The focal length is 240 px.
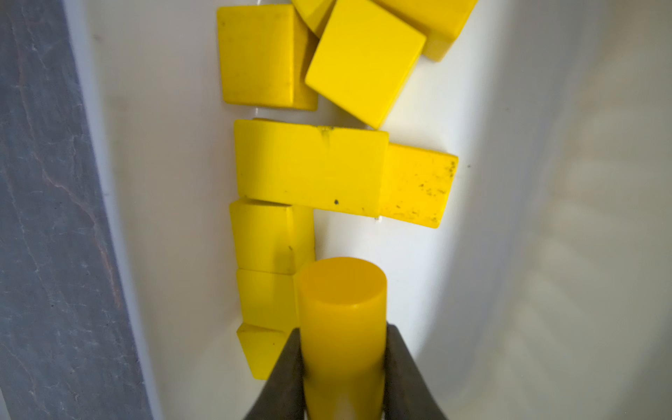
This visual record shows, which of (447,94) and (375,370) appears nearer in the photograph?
(375,370)

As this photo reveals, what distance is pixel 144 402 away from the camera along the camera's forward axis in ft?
0.74

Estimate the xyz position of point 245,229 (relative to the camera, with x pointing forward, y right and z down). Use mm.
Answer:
(106, -42, 9)

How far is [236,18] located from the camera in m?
0.08

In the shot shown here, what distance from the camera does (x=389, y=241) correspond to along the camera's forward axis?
12.3 cm

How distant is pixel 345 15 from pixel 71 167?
211 mm

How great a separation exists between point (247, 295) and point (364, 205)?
73 millimetres

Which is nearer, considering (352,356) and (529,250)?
(352,356)

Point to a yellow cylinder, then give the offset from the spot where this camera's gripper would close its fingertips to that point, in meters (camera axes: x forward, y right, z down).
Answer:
(342, 291), offset (-0.029, 0.001, -0.028)

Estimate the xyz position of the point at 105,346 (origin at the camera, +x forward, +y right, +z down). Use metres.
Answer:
(0.213, -0.211, 0.119)

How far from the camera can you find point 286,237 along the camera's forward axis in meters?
0.10

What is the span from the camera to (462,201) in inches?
4.35

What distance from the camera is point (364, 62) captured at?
0.08 meters

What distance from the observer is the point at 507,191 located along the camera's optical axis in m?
0.11

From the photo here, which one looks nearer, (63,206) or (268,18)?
(268,18)

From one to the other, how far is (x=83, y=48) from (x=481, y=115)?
13.3cm

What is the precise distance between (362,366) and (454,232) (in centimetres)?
7.7

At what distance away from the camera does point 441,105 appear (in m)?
0.10
